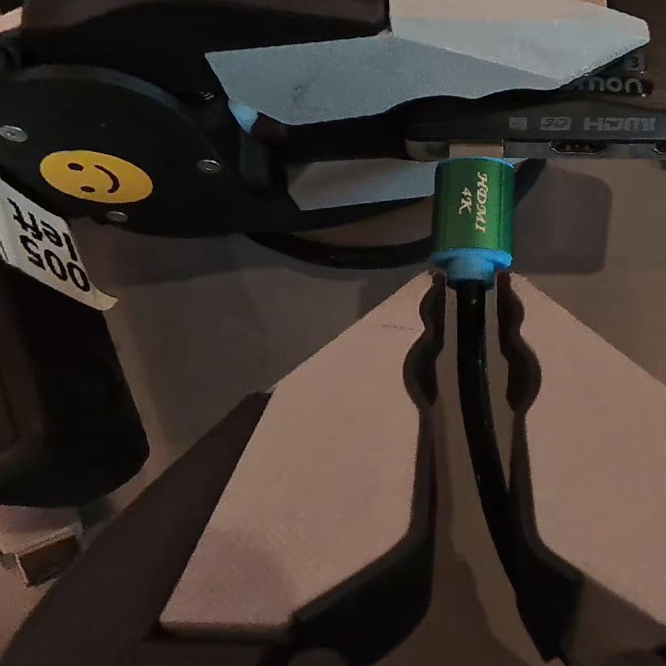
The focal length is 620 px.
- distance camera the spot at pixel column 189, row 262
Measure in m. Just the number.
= 0.236
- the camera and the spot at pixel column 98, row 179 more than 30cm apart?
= nope
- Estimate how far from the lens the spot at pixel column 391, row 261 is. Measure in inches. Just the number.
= 8.5
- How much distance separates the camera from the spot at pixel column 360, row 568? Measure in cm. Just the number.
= 7.0
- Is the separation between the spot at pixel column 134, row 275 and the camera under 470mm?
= yep
